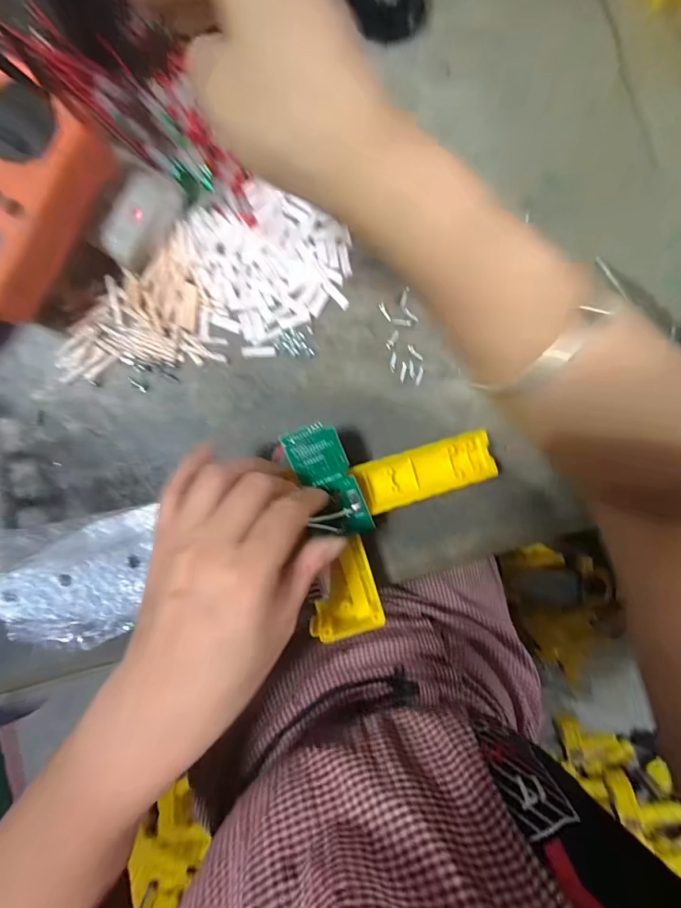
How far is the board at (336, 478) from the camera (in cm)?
23.5
